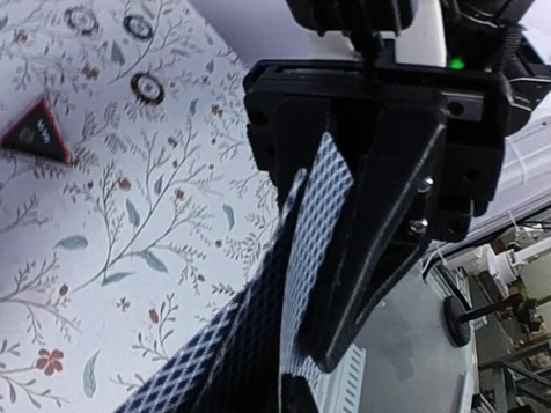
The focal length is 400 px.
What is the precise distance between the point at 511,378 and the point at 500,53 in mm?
3840

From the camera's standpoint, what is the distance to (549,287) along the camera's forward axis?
13.110 feet

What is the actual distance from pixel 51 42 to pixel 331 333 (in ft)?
1.138

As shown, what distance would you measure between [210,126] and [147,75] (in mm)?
89

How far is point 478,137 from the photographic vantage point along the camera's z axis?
0.126 m

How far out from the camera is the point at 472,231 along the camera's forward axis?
0.684 m

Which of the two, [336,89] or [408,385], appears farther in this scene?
[408,385]

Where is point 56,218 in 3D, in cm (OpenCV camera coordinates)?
(-15.1, 0.9, 24.5)

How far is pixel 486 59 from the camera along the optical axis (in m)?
0.183

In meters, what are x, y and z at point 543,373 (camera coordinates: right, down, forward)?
(2.298, 1.461, 2.661)

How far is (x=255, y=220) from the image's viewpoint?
412 mm

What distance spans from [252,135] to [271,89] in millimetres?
24

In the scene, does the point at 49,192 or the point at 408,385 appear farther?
the point at 408,385

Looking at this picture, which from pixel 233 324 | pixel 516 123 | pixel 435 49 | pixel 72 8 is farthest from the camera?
pixel 72 8

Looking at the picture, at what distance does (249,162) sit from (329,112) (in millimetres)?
332

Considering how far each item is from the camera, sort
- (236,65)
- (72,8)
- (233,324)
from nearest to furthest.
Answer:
(233,324)
(72,8)
(236,65)

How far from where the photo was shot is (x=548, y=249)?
3.639 ft

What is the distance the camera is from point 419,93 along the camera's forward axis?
120 millimetres

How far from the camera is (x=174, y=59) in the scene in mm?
428

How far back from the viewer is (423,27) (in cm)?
11.6

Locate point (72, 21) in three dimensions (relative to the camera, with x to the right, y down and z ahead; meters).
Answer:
(-0.201, -0.181, 0.325)

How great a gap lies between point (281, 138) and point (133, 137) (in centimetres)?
24.7
